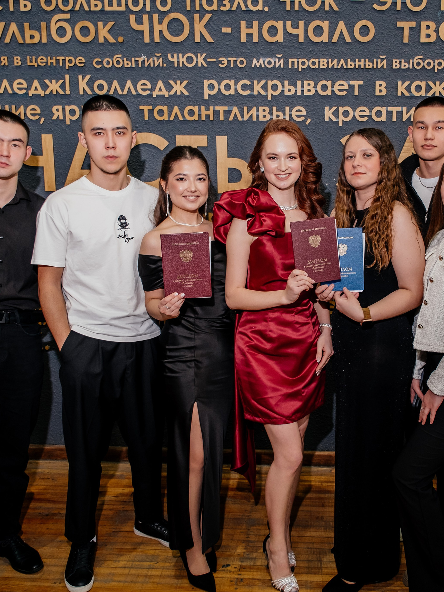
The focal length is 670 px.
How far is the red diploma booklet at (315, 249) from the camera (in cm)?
223.5
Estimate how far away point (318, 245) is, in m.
2.229
